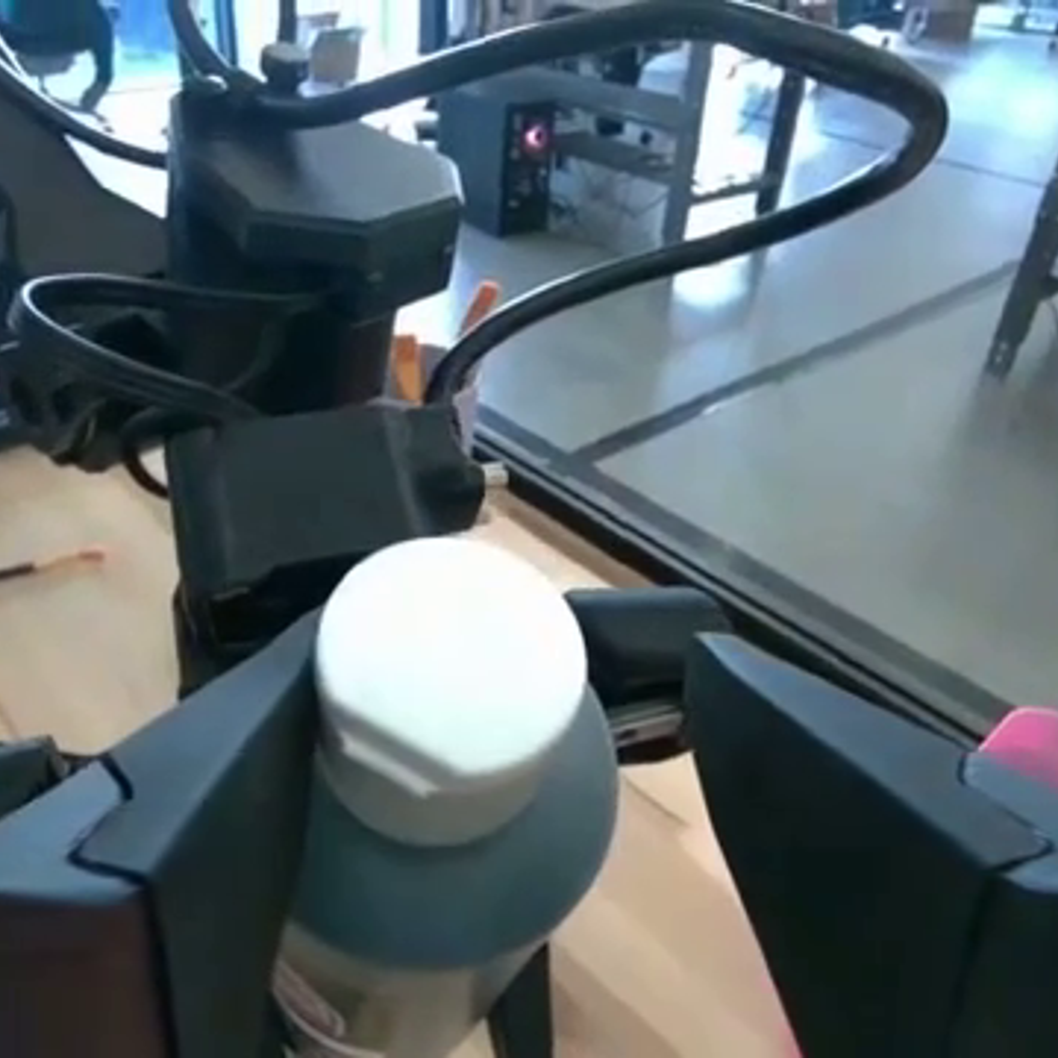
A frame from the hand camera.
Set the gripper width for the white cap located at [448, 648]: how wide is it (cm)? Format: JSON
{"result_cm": 2.5}
